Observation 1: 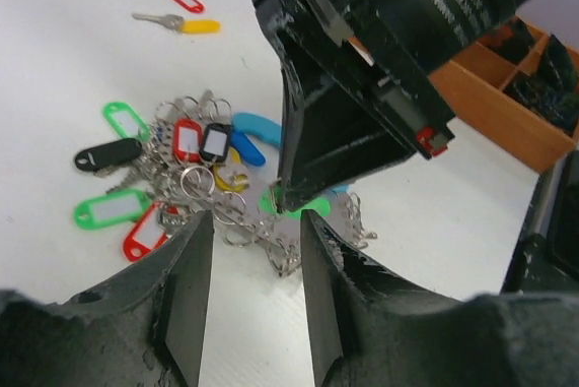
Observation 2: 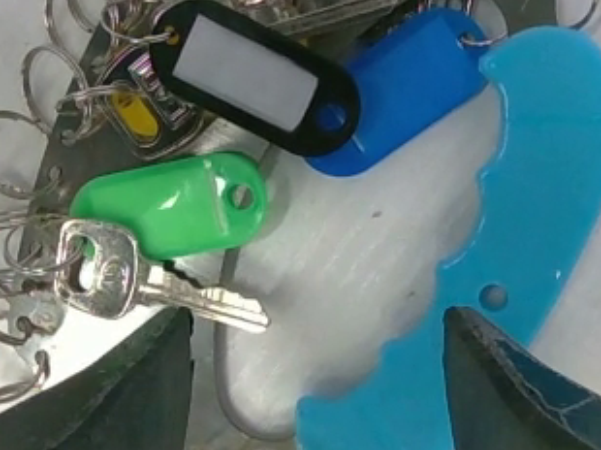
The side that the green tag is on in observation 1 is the left.
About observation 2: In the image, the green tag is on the left.
